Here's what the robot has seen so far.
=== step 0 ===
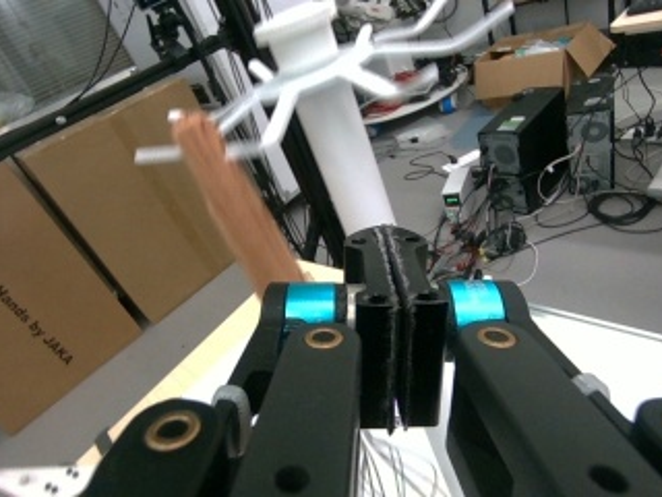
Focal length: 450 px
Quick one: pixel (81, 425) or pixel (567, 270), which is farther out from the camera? pixel (81, 425)
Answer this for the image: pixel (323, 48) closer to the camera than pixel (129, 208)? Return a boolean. True
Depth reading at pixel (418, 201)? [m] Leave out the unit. 2.12
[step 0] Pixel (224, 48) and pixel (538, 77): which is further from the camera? pixel (538, 77)
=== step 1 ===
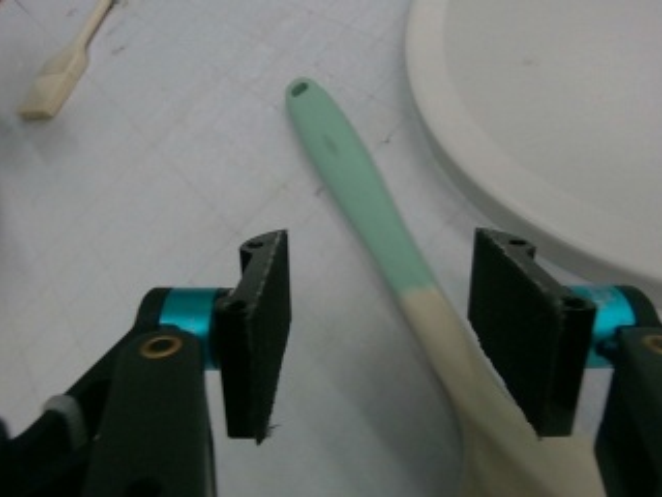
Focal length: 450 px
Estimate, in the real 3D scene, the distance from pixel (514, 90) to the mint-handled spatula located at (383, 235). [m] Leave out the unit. 0.06
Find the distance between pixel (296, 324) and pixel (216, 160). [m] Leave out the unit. 0.08
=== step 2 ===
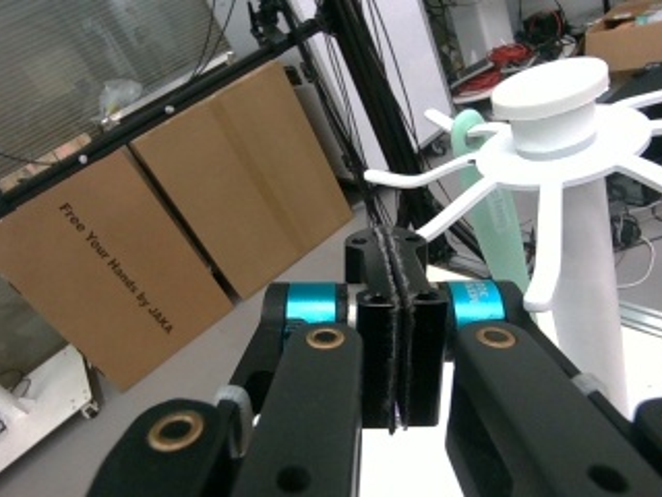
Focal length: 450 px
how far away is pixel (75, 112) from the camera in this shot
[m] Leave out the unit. 2.52
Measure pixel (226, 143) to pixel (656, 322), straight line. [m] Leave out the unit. 1.73
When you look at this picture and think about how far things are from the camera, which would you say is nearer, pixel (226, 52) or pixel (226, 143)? pixel (226, 143)
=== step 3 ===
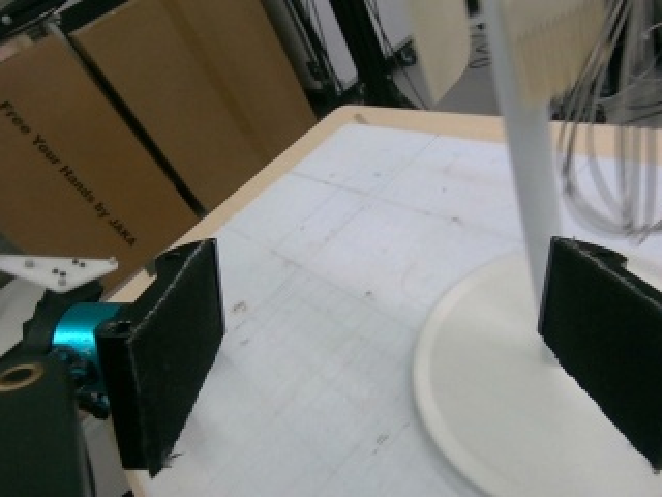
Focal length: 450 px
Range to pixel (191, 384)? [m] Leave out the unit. 0.09
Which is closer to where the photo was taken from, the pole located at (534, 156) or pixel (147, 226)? pole located at (534, 156)
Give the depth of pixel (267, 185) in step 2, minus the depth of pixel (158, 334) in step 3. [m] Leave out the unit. 2.04
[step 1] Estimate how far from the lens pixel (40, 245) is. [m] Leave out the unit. 0.21
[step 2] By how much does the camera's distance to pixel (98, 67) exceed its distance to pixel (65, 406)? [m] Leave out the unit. 0.52
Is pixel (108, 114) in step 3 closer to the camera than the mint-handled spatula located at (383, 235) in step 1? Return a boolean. False
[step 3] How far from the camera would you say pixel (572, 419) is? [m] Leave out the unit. 0.27
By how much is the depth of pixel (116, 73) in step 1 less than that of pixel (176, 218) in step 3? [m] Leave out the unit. 1.83
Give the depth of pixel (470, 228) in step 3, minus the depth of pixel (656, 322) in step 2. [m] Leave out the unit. -0.13
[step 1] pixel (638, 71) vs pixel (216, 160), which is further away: pixel (216, 160)
